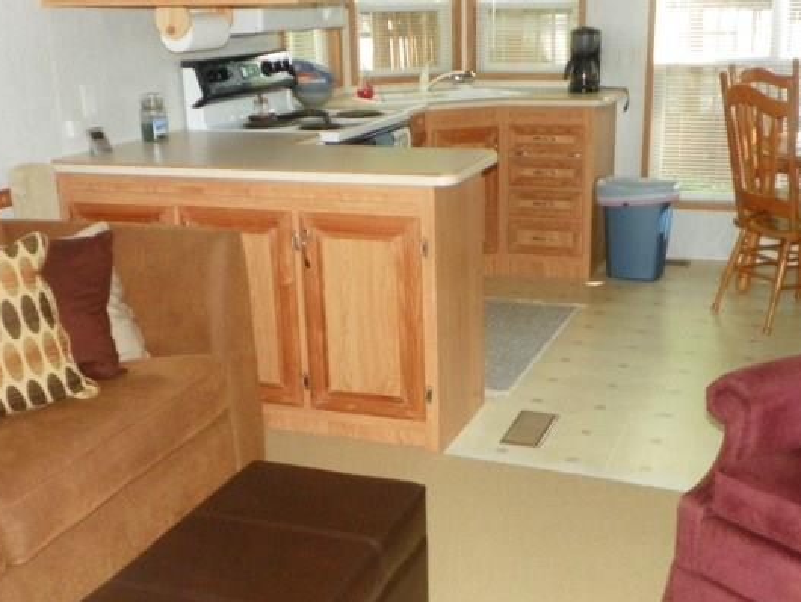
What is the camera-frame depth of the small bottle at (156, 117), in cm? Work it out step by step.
Edge pixels: (150, 92), (156, 142)
Physical span parallel to the image plane ≈ 19.8 cm
Span in the image = √((156 - 150)² + (142 - 92)²) = 50 px
Focal length ≈ 1090 px
Distance from the camera = focal length · physical span / span in the image = 1090 · 19.8 / 50 = 431.6 cm
